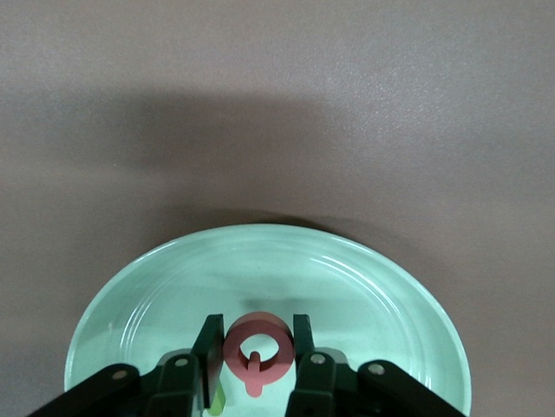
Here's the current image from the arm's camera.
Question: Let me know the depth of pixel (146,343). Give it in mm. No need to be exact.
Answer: 177 mm.

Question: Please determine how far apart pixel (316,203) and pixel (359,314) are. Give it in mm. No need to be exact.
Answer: 61 mm.

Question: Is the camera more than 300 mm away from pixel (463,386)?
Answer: No.

